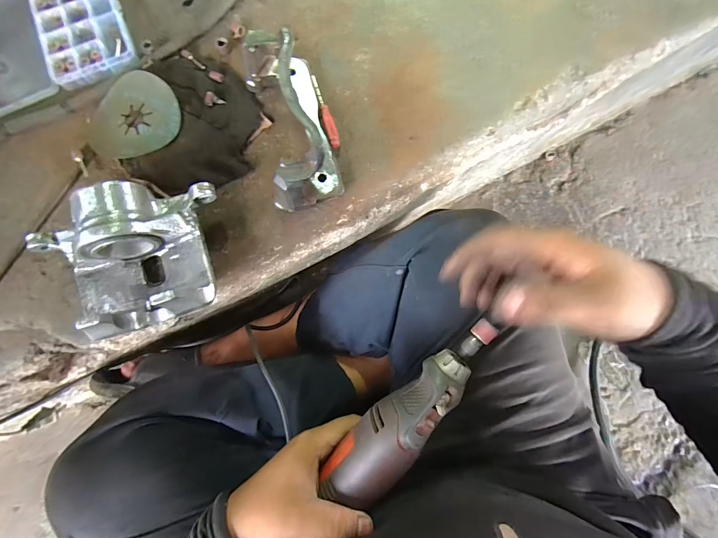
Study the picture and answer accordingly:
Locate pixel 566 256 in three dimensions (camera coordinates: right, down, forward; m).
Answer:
(0.124, -0.008, 0.195)

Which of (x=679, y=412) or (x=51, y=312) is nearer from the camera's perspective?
(x=679, y=412)

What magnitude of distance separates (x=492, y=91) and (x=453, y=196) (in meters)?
0.21

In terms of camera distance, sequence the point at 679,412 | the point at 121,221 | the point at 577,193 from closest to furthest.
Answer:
the point at 679,412
the point at 121,221
the point at 577,193

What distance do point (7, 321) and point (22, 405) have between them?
0.17m

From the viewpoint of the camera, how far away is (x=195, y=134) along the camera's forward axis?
1.226 feet

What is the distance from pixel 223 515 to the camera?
0.795ft

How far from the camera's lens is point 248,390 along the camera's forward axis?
37.2 cm

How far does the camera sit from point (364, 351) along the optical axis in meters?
0.41

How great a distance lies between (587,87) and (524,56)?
0.291 feet

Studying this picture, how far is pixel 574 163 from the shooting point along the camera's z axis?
0.63 m

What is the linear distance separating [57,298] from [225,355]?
0.688ft

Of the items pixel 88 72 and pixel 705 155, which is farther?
pixel 705 155

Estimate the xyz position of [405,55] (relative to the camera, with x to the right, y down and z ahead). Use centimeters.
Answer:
(5.7, -26.2, 40.1)

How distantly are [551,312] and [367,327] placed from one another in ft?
0.76

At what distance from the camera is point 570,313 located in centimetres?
18.4

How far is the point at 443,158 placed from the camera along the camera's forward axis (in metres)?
0.38

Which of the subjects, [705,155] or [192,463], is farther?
[705,155]

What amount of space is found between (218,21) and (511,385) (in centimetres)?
55.1

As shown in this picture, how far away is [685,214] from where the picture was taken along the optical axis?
0.61m

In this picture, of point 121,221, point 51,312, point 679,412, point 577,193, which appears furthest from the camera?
point 577,193

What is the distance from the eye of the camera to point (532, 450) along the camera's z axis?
0.31 meters

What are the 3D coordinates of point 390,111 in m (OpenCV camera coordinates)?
(0.037, -0.187, 0.388)
